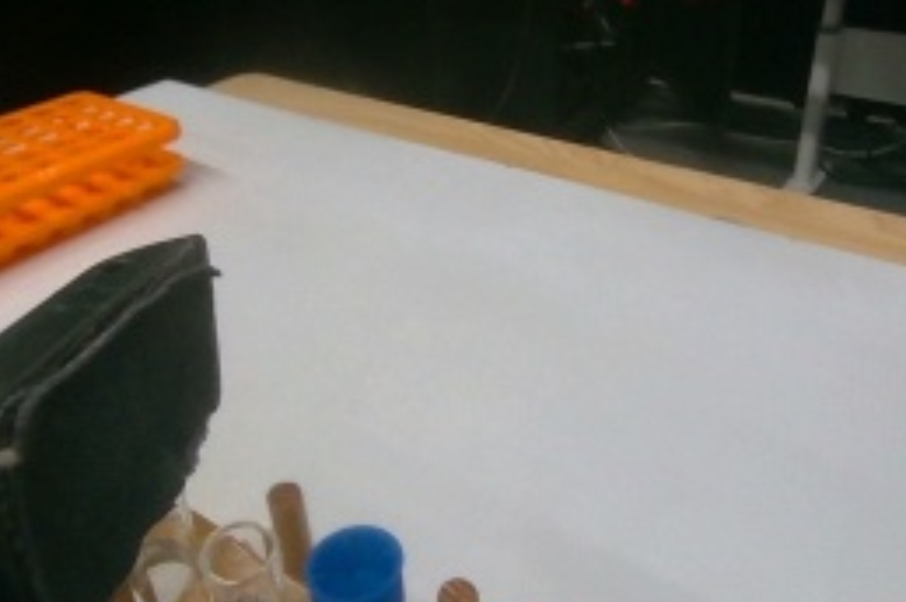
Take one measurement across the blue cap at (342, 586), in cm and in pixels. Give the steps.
Actual span: about 1.5 cm
Opposite edges: (309, 586), (404, 586)
Span in the image = 404 - 309 = 95 px
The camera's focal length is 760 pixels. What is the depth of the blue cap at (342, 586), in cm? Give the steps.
Distance = focal length * actual span / span in the image = 760 * 1.5 / 95 = 12.0 cm
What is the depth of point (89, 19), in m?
1.248
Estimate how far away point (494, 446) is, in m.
0.316
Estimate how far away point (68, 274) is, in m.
0.441
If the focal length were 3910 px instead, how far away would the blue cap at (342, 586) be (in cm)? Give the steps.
Distance = focal length * actual span / span in the image = 3910 * 1.5 / 95 = 61.7 cm
